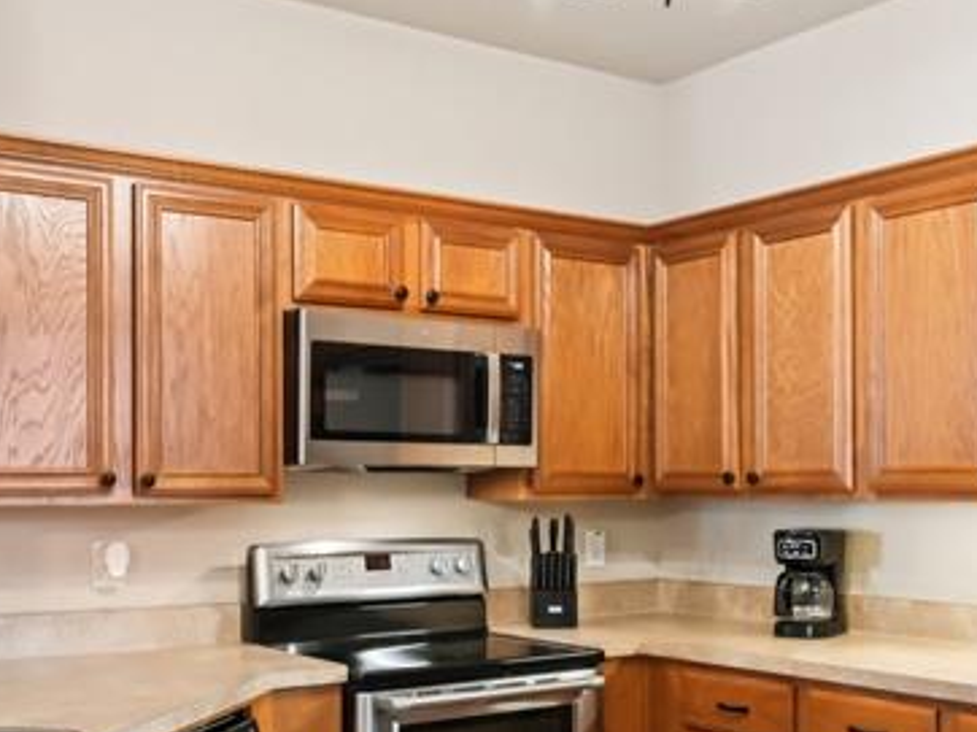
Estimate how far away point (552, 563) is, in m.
3.975
